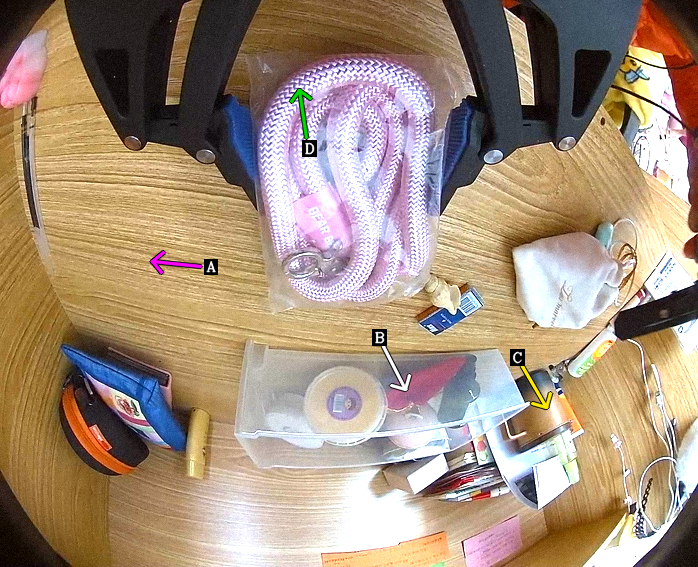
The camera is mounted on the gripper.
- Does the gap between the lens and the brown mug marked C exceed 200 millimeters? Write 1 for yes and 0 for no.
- 1
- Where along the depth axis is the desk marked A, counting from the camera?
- ~137 millimeters
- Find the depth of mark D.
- ~69 millimeters
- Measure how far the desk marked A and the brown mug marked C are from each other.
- ~480 millimeters
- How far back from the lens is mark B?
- ~199 millimeters
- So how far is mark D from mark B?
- ~206 millimeters
